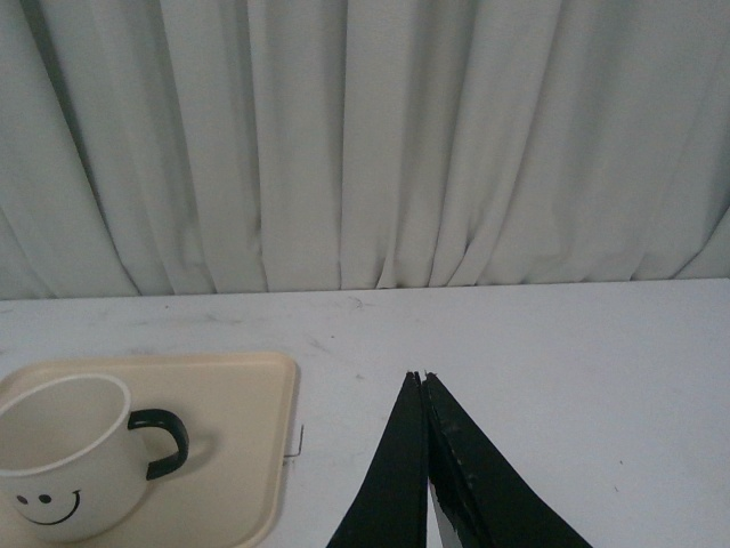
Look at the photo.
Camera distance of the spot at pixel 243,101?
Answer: 0.478 metres
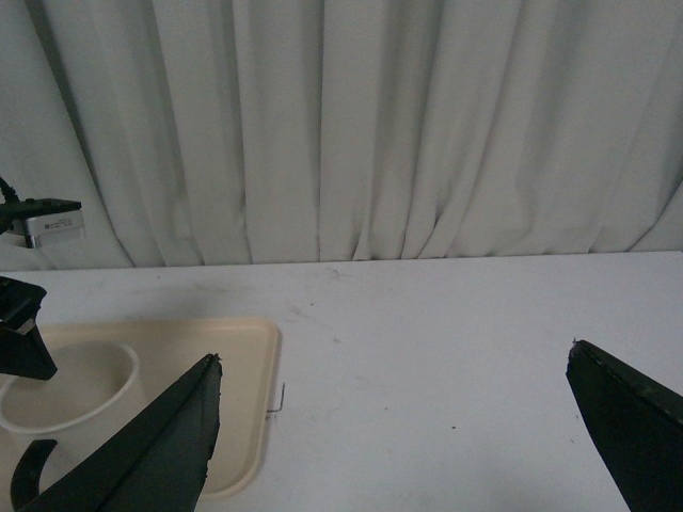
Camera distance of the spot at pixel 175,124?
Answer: 0.492 metres
